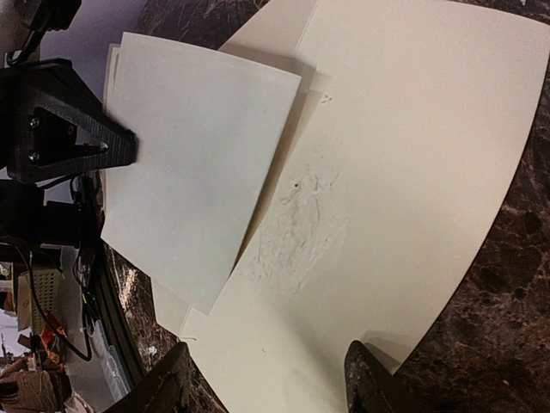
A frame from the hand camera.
How far from the letter near (193,163) is the envelope near (412,155) in centimeters? -> 9.8
Give me the range from the camera to the letter near (193,163). I need it in centimeters. -> 13.9
which is nearer, the envelope near (412,155) or the point at (250,379) -> envelope near (412,155)
What distance separates the point at (312,44) from the camera in centimeters? -> 12.5
In this image, is the point at (84,66) over 60 centimetres away from the camera? (Y/N) -> N
From the camera, how far is the point at (346,379) in centimeters? -> 8.8
